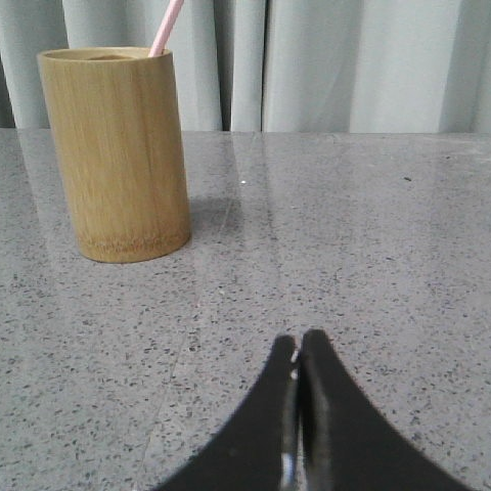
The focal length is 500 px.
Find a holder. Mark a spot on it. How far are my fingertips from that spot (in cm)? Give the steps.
Where the fingertips would meet: at (310, 371), depth ≈ 11.7 cm
Holder: at (118, 153), depth ≈ 30.1 cm
Forward = object depth - fingertip depth = 30.1 - 11.7 = 18.4 cm
Right of the fingertips ≈ -11.0 cm
Down from the fingertips ≈ -7.9 cm
Straight-line distance = sqrt(forward^2 + right^2 + down^2) = sqrt(18.4^2 + (-11.0)^2 + (-7.9)^2) = 22.8 cm
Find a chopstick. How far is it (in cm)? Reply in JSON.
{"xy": [166, 27], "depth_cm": 33.4}
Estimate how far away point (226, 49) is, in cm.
64.5
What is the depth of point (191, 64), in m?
0.63
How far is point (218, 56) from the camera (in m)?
0.65
